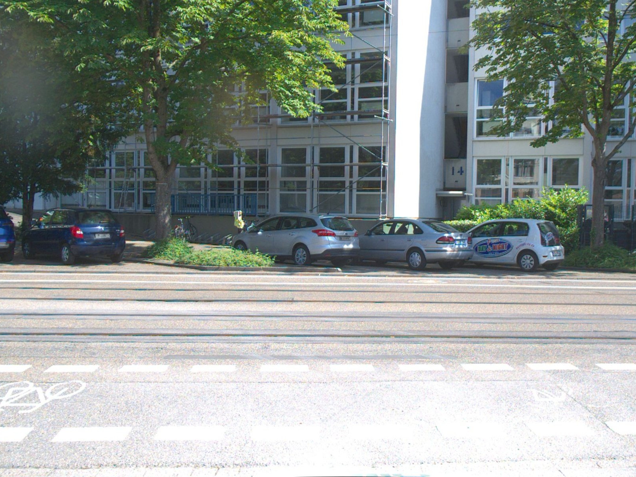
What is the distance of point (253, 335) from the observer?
26.7ft

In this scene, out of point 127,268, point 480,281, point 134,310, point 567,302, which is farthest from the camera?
point 127,268

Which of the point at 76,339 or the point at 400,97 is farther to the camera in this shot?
the point at 400,97

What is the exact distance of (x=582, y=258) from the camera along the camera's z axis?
64.6 ft

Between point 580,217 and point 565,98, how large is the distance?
21.3 feet

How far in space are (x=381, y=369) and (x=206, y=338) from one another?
240 centimetres

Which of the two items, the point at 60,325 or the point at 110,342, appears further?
the point at 60,325

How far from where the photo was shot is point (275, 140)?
28.3m

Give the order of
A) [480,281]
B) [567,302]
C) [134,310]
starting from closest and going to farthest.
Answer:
[134,310] → [567,302] → [480,281]

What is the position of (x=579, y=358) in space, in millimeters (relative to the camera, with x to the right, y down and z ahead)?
(2910, 1274, 7034)

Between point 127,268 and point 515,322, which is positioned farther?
point 127,268

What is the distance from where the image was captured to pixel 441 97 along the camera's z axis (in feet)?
107

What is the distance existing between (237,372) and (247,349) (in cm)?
106

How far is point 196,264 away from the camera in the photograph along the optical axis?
17.1 m

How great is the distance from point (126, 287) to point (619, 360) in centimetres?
926

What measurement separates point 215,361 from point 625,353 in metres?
4.63

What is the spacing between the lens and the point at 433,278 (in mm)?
15504

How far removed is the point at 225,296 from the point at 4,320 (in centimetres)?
373

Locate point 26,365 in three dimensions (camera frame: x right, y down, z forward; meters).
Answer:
(-2.94, 1.22, 6.63)

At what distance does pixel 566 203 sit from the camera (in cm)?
2512

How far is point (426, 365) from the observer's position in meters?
6.72

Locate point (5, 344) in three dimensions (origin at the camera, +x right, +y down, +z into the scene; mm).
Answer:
(-3534, 1142, 7441)

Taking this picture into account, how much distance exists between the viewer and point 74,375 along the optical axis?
6308mm
